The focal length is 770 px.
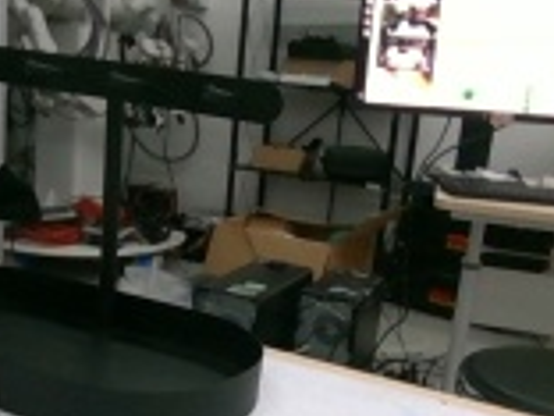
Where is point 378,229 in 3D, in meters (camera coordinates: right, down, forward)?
(0.371, 0.086, 2.905)

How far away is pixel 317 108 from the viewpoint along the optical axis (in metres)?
3.455

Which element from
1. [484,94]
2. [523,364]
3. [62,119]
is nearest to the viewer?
[523,364]

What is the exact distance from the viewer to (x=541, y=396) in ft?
3.688

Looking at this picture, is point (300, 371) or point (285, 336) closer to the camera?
point (300, 371)

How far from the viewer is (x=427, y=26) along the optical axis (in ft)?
5.830

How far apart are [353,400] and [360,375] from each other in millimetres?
47

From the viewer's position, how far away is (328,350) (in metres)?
1.872

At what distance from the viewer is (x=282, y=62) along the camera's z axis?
3.466m

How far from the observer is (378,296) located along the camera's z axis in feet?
6.646

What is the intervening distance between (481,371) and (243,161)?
7.683 ft

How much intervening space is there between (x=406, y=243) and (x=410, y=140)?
50.2 centimetres

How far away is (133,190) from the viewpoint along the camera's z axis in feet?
11.420

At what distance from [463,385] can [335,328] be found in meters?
0.672

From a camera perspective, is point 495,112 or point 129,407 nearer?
point 129,407

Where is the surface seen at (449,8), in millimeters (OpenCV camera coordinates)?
(371, -427, 1765)

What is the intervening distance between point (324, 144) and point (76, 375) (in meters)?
3.028

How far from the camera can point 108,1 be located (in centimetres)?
309.1

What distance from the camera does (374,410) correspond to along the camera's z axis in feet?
1.538

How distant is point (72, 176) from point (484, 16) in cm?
203.8

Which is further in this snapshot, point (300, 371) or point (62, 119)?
point (62, 119)

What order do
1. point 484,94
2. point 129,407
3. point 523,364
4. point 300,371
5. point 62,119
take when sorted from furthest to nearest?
point 62,119, point 484,94, point 523,364, point 300,371, point 129,407

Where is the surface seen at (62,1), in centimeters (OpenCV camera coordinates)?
(-80.8, -76.4, 294.0)
